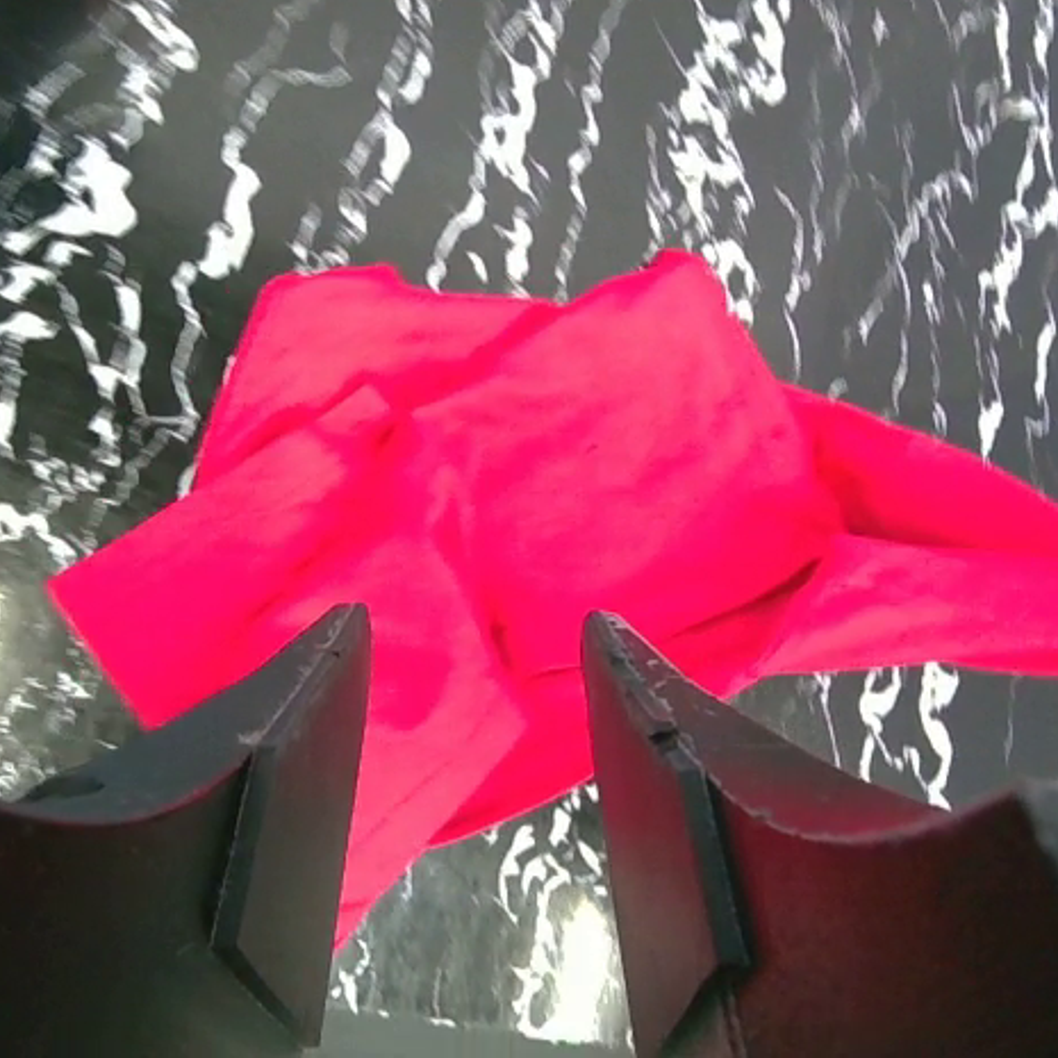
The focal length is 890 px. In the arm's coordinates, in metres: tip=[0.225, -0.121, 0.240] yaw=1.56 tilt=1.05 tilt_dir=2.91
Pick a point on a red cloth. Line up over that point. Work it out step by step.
Red cloth: at (488, 467)
Going straight down, the gripper lands at: (286, 642)
Error right in the image ≈ 0.072 m
Error up in the image ≈ 0.071 m
Image right, in the arm's axes = (cos(yaw), sin(yaw)) = (cos(1.56), sin(1.56)) = (0.011, 1.000)
Image up, in the arm's axes = (-sin(yaw), cos(yaw)) = (-1.000, 0.011)
Move = error right · image right + error up · image up = 0.072 · (0.011, 1.000) + 0.071 · (-1.000, 0.011) = (-0.070, 0.073) m
New position = tip + move = (0.225, -0.121) + (-0.070, 0.073) = (0.155, -0.048) m
Distance to move = √((-0.070)² + 0.073²) = 0.101 m
Lined up to begin with (within 0.02 m)? 0.101 ≥ 0.02, so no
